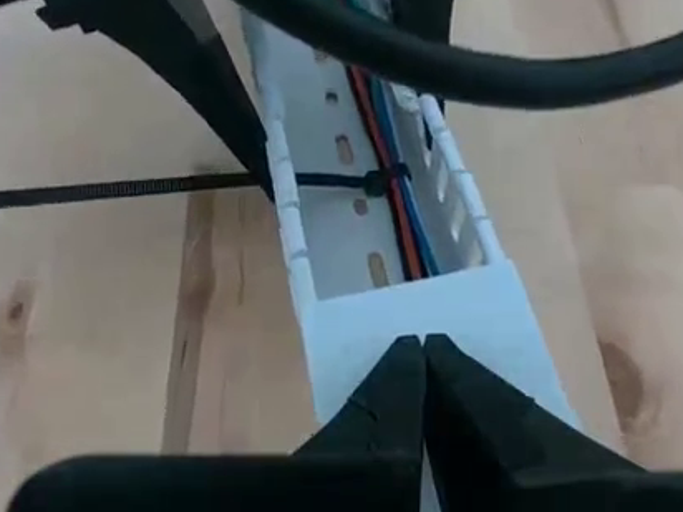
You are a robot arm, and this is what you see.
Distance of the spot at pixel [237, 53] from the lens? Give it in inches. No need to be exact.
9 inches
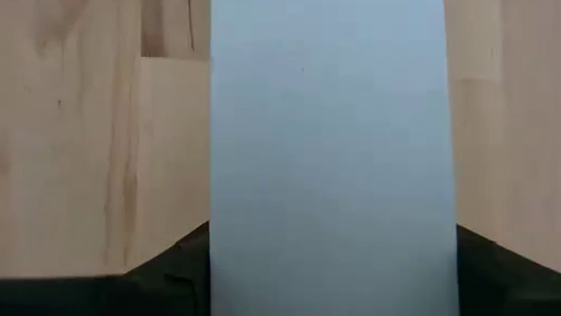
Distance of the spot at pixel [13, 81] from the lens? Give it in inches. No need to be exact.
5 inches
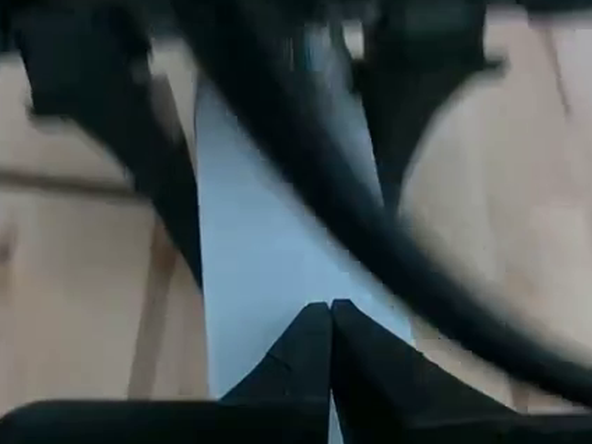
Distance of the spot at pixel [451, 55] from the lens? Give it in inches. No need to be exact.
5 inches
